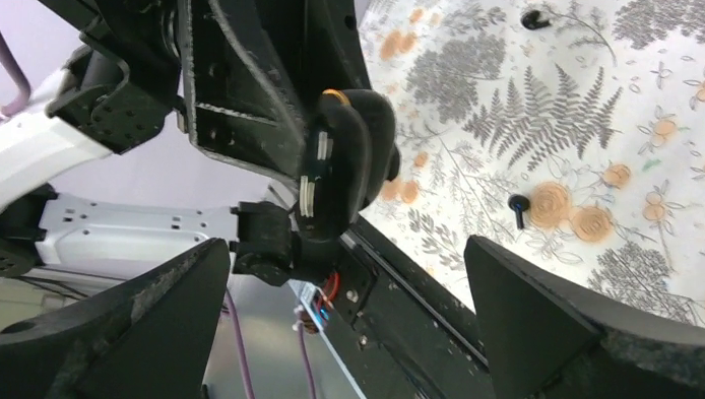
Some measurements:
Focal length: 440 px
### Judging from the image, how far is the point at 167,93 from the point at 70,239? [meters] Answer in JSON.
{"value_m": 0.240}

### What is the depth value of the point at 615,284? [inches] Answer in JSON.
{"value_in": 12.0}

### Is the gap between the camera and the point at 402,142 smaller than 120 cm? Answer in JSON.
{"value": true}

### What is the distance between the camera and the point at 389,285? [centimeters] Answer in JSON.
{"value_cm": 49.5}

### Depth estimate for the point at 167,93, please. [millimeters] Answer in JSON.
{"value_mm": 290}

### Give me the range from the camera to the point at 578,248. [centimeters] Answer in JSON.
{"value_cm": 33.3}

